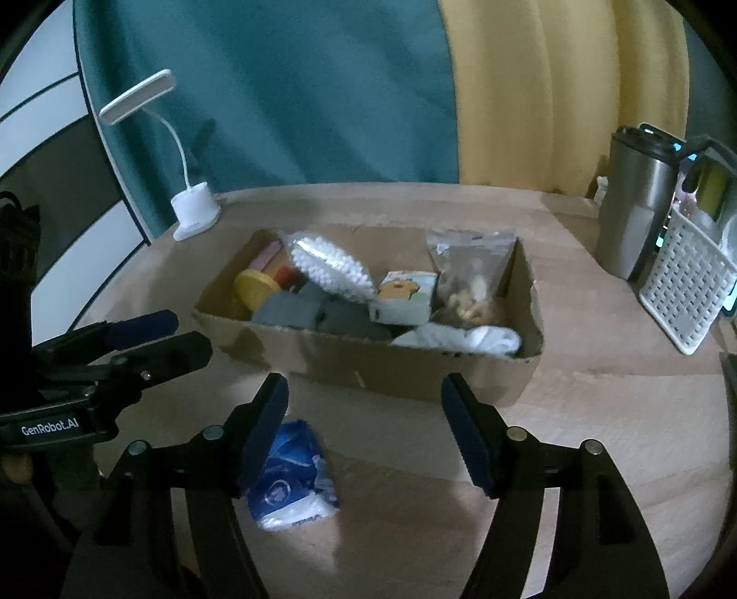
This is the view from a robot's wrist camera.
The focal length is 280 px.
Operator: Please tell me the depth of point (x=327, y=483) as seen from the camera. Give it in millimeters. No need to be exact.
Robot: Approximately 151 mm.
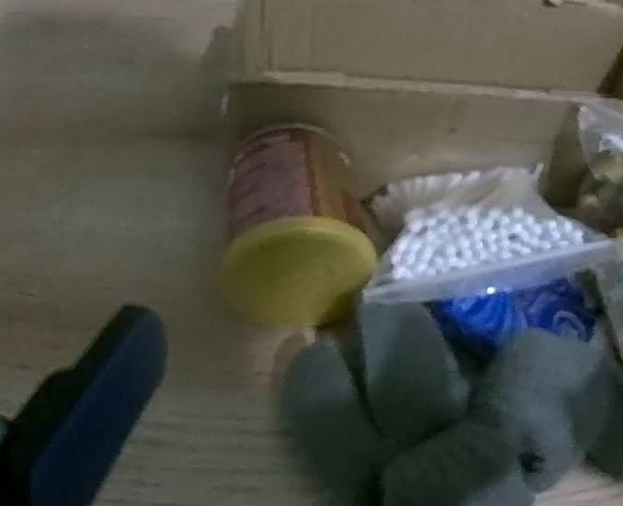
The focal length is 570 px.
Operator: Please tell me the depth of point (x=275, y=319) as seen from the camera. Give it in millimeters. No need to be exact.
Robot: Approximately 215 mm.
